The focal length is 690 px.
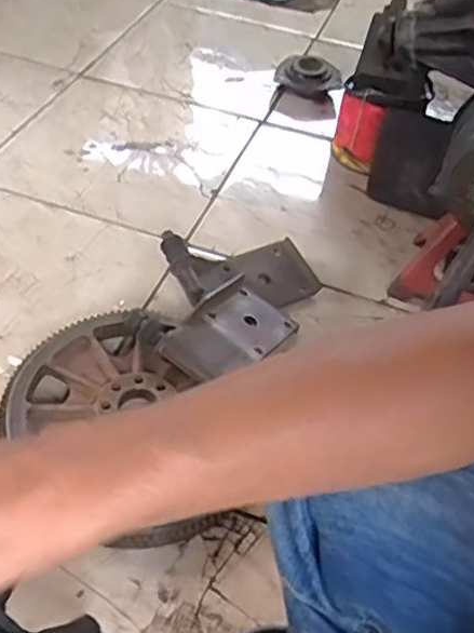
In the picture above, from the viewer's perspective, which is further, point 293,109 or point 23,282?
point 293,109

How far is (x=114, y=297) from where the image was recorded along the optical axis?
3.333 ft

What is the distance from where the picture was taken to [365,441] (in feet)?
0.966

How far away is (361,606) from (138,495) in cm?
15.3

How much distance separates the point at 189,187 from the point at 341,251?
0.925ft

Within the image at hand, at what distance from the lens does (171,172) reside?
1.188m

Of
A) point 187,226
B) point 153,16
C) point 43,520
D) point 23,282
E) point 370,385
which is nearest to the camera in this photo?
point 43,520

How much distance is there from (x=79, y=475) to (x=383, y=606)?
0.176 meters

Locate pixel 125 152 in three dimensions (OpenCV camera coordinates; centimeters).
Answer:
(-20.2, -29.8, 125.1)

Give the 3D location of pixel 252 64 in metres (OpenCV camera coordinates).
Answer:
(0.033, -0.549, 1.502)

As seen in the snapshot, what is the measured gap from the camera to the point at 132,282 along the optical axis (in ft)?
3.418

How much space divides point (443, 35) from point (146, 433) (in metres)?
0.933

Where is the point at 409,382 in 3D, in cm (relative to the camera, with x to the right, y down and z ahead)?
(7.4, 2.8, 30.0)

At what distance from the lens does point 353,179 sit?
1.224 metres

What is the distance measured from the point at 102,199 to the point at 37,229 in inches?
4.91

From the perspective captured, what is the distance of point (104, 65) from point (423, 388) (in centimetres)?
133.7

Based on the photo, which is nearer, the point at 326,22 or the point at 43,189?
the point at 43,189

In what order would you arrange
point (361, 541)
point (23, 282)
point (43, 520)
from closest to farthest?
1. point (43, 520)
2. point (361, 541)
3. point (23, 282)

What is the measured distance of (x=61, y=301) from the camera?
992 millimetres

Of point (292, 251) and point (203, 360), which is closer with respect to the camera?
point (203, 360)

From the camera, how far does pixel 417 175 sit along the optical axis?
1.168 meters

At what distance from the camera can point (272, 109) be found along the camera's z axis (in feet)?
4.586

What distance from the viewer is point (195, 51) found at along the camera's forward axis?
1.498 metres
